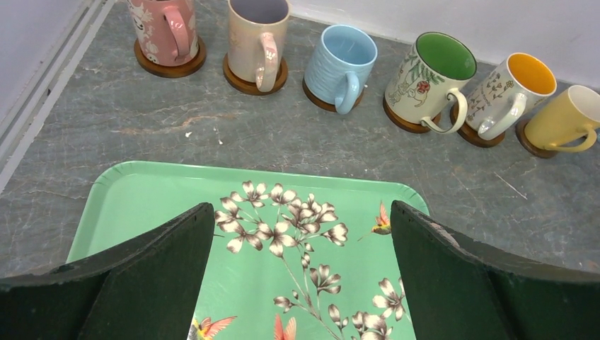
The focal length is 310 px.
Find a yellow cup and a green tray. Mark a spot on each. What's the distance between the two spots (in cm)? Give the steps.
Yellow cup: pixel (567, 120), depth ≈ 50.8 cm
Green tray: pixel (336, 272), depth ≈ 39.1 cm
Gap across the image ≈ 45.6 cm
Depth gap = 50.8 - 39.1 = 11.7 cm
Total distance = √(gap across the image² + depth gap²) = √(45.6² + 11.7²) = 47.1 cm
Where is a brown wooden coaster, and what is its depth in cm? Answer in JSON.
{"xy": [184, 70], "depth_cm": 48.1}
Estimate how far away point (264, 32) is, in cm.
40.8
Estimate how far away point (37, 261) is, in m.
0.332
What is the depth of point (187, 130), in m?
0.444
